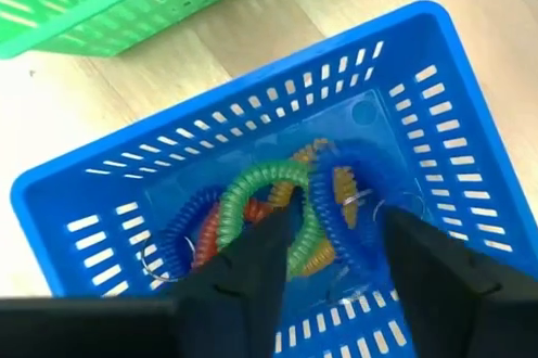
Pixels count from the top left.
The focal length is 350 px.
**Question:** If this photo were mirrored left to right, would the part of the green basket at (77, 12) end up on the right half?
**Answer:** yes

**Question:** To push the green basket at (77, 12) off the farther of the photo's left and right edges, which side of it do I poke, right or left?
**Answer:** left

